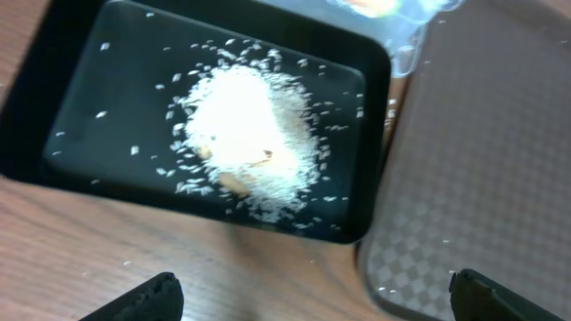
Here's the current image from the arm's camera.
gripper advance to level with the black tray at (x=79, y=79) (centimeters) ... 19.5
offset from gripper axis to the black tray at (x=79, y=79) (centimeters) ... 19.3 left; 3.0 up
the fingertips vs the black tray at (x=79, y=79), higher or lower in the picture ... lower
